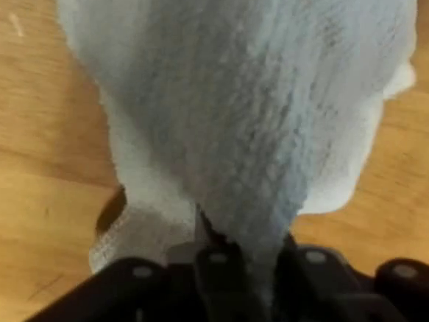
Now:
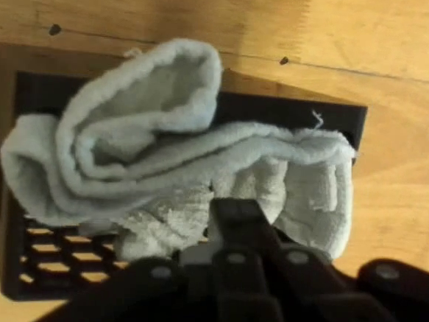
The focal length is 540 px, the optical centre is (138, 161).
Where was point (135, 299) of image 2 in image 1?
on the gripper
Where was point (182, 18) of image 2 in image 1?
out of view
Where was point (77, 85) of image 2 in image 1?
out of view
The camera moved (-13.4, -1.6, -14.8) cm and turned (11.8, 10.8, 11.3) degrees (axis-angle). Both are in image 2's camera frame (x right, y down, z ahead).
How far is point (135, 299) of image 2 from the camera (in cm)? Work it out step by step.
Match in image 1: it moves with the camera, so can't triangulate
Estimated depth ≈ 11.0 cm
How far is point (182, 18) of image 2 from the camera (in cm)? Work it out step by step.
Match in image 1: out of view, so can't triangulate
Estimated depth ≈ 31.4 cm
